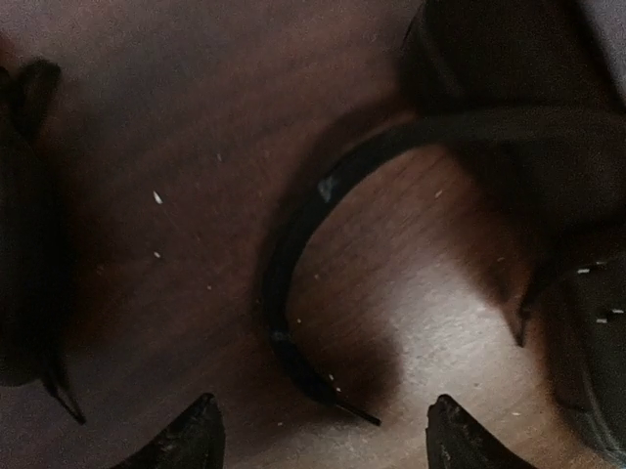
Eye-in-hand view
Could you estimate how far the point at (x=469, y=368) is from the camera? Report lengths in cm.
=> 11.9
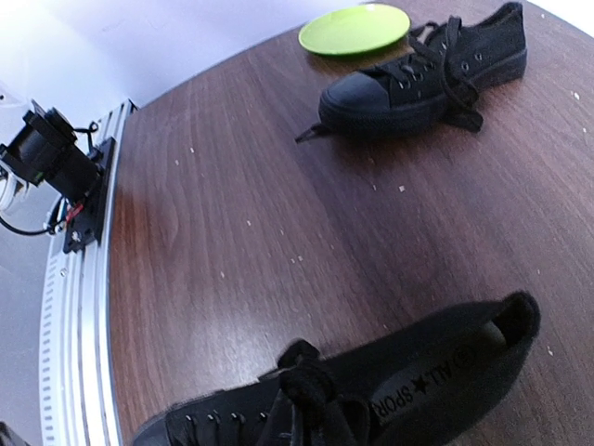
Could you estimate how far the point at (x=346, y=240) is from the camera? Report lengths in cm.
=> 22.6
